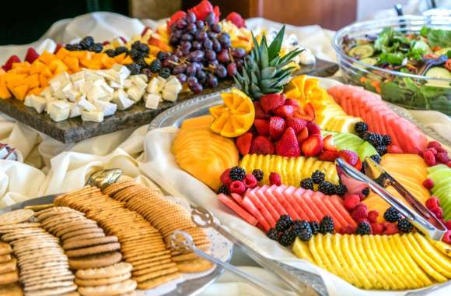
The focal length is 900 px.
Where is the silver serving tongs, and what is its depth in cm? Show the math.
Pixel: (379, 188)
Edge pixels: (337, 158), (445, 233)
Apparent span = sqrt((445 - 337)^2 + (233 - 158)^2) = 131 px
True span ≈ 19.0 cm
Distance from the camera = focal length * true span / apparent span = 900 * 19.0 / 131 = 130.5 cm
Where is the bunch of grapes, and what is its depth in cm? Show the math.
Pixel: (201, 53)
Edge pixels: (171, 34), (235, 74)
Apparent span = sqrt((235 - 171)^2 + (74 - 34)^2) = 75 px
True span ≈ 15.1 cm
Distance from the camera = focal length * true span / apparent span = 900 * 15.1 / 75 = 181.2 cm
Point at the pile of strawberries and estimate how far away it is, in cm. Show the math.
Pixel: (284, 130)
Edge pixels: (253, 124), (332, 139)
Apparent span = sqrt((332 - 253)^2 + (139 - 124)^2) = 80 px
True span ≈ 13.5 cm
Distance from the camera = focal length * true span / apparent span = 900 * 13.5 / 80 = 151.9 cm
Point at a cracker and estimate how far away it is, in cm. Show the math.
Pixel: (103, 280)
Edge pixels: (76, 283), (131, 276)
Apparent span = sqrt((131 - 76)^2 + (283 - 276)^2) = 55 px
True span ≈ 7.0 cm
Distance from the camera = focal length * true span / apparent span = 900 * 7.0 / 55 = 114.5 cm
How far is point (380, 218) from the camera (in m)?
1.356
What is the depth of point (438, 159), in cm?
152.7
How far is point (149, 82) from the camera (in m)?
1.734
